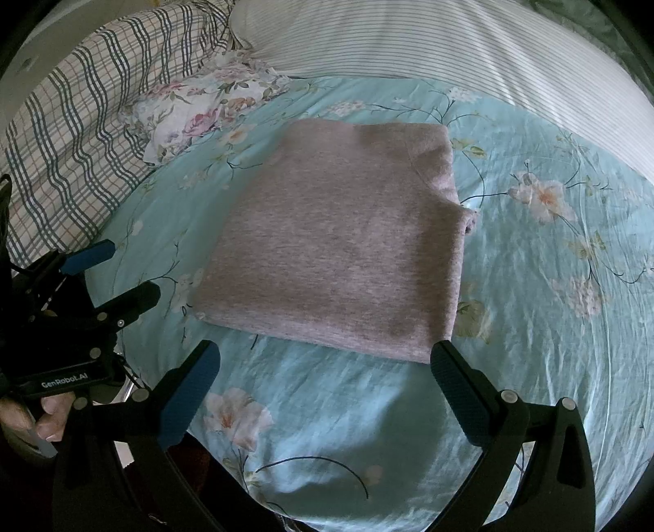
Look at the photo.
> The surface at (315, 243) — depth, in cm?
approximately 20.2 cm
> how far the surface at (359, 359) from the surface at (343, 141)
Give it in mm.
approximately 268 mm
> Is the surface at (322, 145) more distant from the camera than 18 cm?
yes
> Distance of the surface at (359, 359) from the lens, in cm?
approximately 18.2 cm
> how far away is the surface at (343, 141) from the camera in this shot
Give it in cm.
approximately 30.3 cm
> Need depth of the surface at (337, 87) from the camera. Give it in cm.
approximately 46.5 cm
